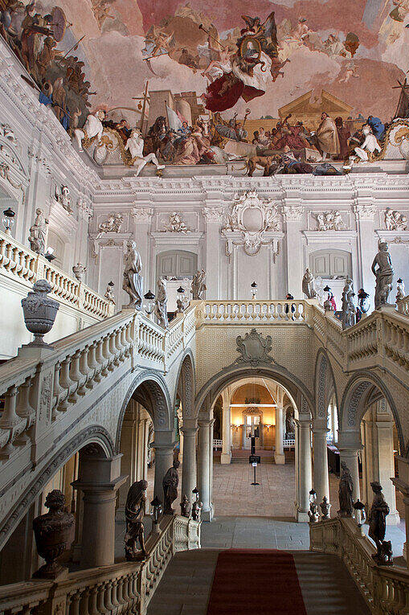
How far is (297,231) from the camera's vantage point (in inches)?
838

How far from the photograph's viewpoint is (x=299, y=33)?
20.5 metres

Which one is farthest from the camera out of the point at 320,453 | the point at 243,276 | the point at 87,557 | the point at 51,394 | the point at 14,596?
the point at 243,276

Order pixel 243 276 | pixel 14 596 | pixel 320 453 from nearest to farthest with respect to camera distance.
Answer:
pixel 14 596
pixel 320 453
pixel 243 276

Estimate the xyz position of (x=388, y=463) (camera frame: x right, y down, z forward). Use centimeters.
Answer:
(651, 551, 1582)

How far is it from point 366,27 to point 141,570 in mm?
21742

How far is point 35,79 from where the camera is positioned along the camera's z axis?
16.5 metres

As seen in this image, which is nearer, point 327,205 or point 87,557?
point 87,557

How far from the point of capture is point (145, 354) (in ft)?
30.5

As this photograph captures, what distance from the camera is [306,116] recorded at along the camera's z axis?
22.0 m

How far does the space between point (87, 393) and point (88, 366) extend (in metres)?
0.41

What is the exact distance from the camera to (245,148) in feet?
72.9

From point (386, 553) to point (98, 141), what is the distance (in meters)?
20.4

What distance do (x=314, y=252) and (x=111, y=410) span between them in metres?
16.3

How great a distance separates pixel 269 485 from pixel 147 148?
655 inches

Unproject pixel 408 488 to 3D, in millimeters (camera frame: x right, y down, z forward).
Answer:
(3035, 2687, 6614)

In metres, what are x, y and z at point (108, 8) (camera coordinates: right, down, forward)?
(-3.70, -11.71, 19.03)

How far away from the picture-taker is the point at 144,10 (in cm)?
1981

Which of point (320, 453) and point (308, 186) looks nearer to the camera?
point (320, 453)

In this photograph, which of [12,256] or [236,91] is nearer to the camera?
[12,256]

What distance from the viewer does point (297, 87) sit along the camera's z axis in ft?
71.2

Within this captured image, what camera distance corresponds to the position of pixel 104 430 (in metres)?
6.75

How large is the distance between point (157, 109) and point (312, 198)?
8292 millimetres
